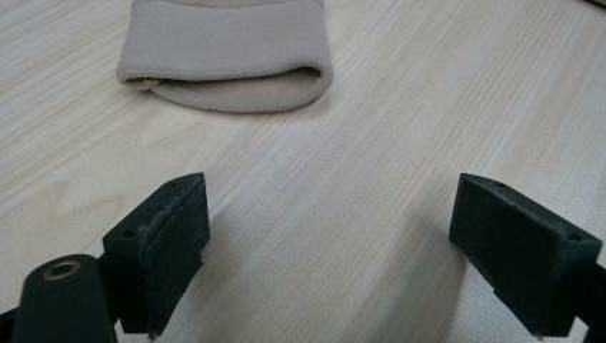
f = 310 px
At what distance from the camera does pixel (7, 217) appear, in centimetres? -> Approximately 10.7 cm.
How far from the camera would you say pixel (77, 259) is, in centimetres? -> Approximately 6.0 cm.
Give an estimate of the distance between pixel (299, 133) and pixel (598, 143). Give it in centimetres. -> Approximately 11.8 cm.
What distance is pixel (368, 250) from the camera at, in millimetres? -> Approximately 103 mm.
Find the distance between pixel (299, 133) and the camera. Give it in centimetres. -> Approximately 12.4 cm.
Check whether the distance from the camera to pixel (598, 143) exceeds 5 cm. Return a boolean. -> True
